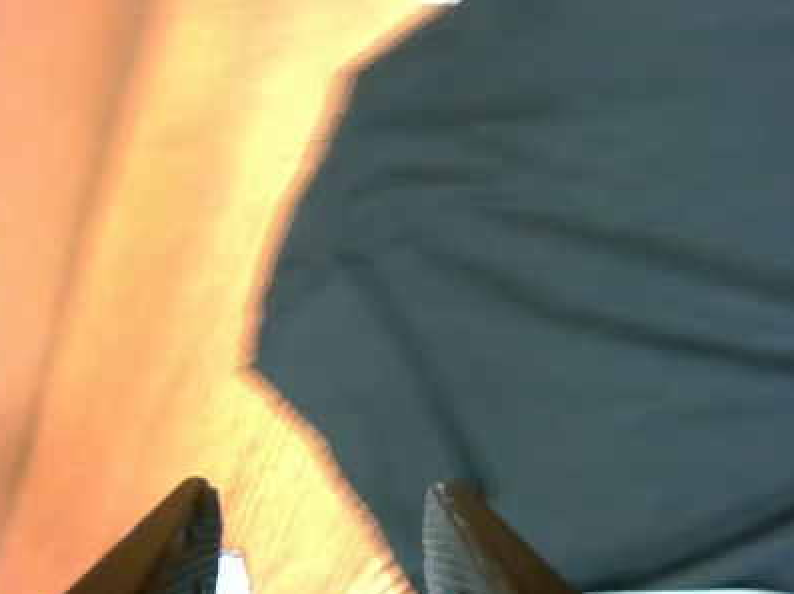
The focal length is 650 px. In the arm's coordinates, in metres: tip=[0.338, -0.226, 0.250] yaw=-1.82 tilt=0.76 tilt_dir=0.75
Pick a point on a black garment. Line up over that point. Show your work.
Black garment: pixel (617, 297)
Where the gripper would land: (675, 334)
Gap right in the picture: about -0.026 m
Gap up in the picture: about 0.016 m
Picture right, in the arm's axes = (cos(yaw), sin(yaw)) = (cos(-1.82), sin(-1.82)) = (-0.247, -0.969)
Picture up, in the arm's axes = (-sin(yaw), cos(yaw)) = (0.969, -0.247)
Move = gap right * picture right + gap up * picture up = -0.026 * (-0.247, -0.969) + 0.016 * (0.969, -0.247) = (0.022, 0.021) m
New position = tip + move = (0.338, -0.226) + (0.022, 0.021) = (0.360, -0.205) m
Distance to move = sqrt(0.022^2 + 0.021^2) = 0.030 m
Lined up already (within 0.02 m)? 0.030 >= 0.02, so no
